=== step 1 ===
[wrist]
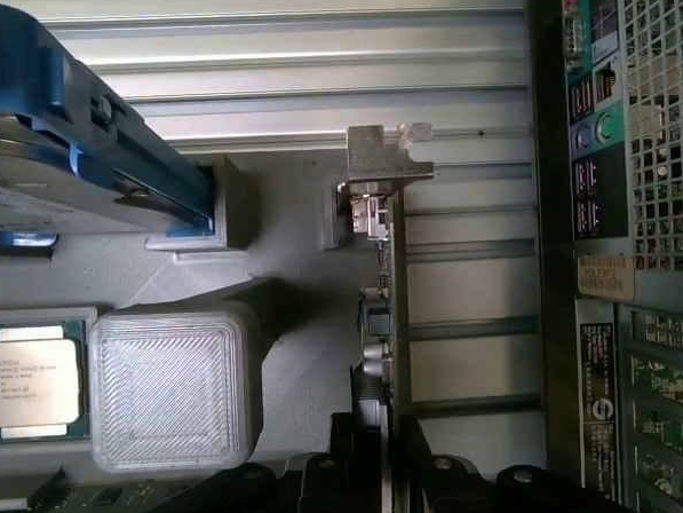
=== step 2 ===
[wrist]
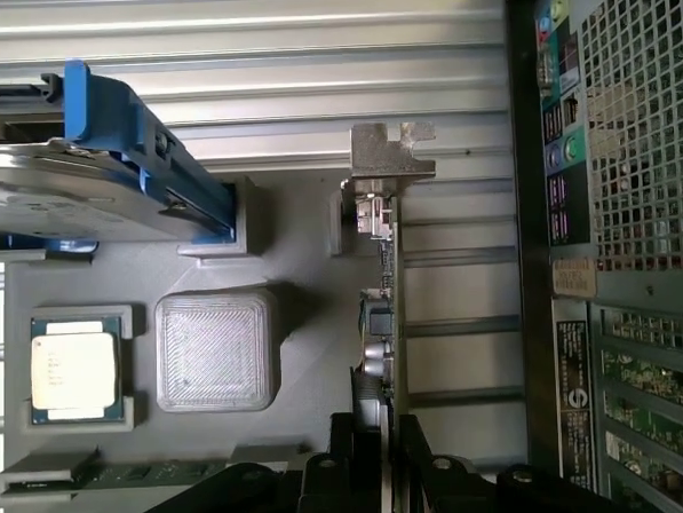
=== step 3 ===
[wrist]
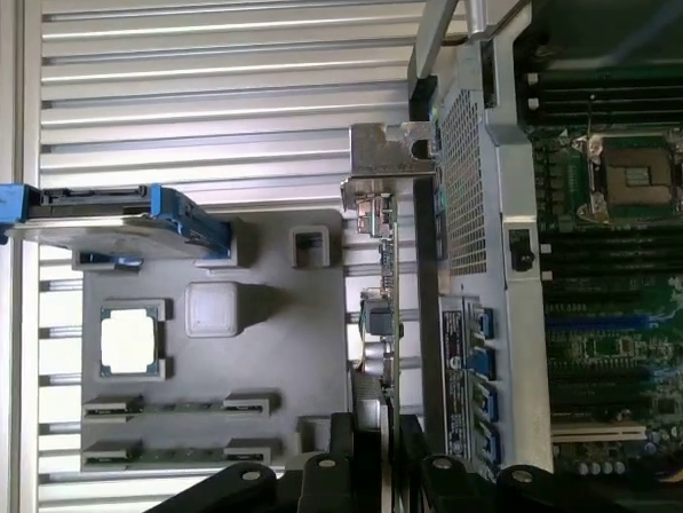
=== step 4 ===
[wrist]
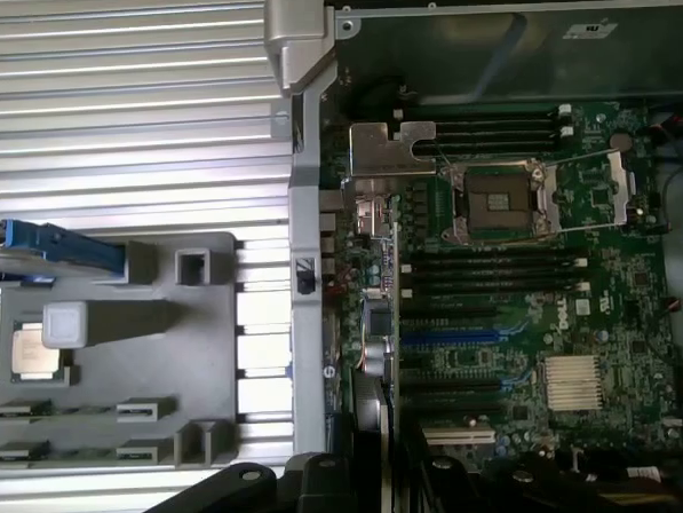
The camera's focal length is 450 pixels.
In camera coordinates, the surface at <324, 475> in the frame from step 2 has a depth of 9.8 centimeters.
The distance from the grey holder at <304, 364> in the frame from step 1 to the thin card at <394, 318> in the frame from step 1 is 8.9 centimeters.
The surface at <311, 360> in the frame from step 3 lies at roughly 37.0 centimeters from the camera.
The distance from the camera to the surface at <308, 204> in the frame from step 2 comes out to 25.1 centimeters.
